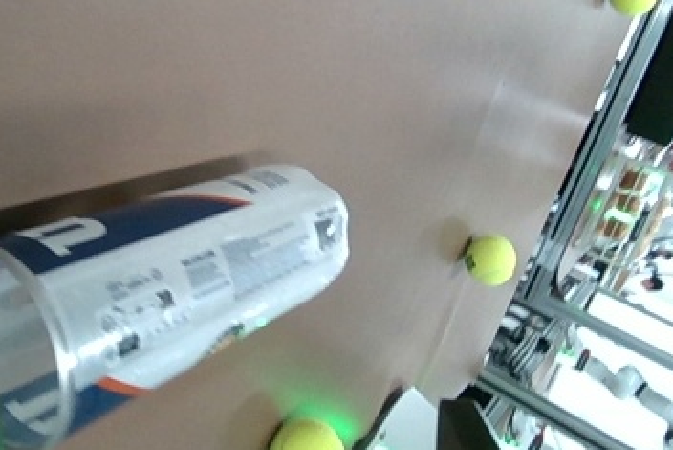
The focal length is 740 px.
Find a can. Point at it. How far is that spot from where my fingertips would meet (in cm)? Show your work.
Where the fingertips would meet: pixel (219, 440), depth ~ 16.4 cm
Can: pixel (71, 315), depth ~ 24.8 cm
Ahead = object depth - fingertip depth = 24.8 - 16.4 = 8.4 cm
Right of the fingertips ~ -5.5 cm
Down from the fingertips ~ -1.0 cm
Distance = sqrt(ahead**2 + right**2 + down**2) = sqrt(8.4**2 + (-5.5)**2 + (-1.0)**2) = 10.1 cm
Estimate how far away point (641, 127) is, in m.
2.049
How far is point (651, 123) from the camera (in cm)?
203.0
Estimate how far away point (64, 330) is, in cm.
24.3
